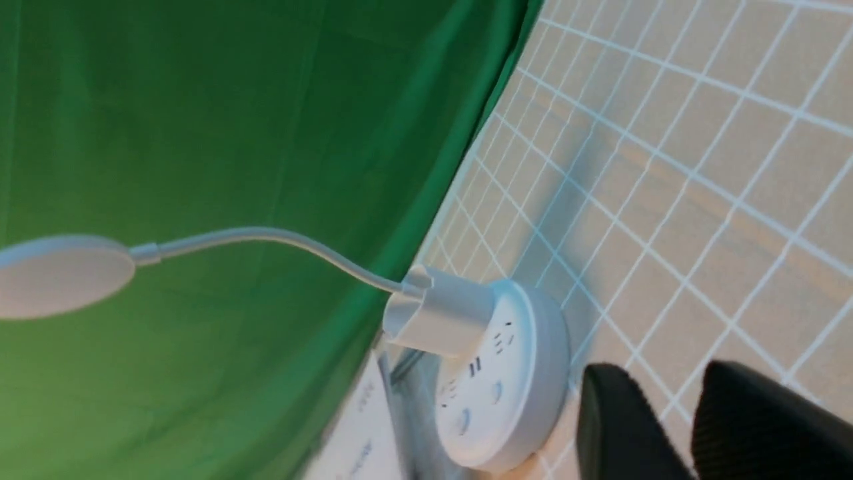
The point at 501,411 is 32 mm above the table.
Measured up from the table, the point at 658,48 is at 0 mm.
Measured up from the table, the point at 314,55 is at 173 mm.
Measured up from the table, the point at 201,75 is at 258 mm.
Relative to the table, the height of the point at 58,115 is 358 mm.
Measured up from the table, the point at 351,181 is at 96 mm.
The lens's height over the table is 240 mm.
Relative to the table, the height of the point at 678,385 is 0 mm.
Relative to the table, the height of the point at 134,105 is 302 mm.
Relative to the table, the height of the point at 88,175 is 324 mm.
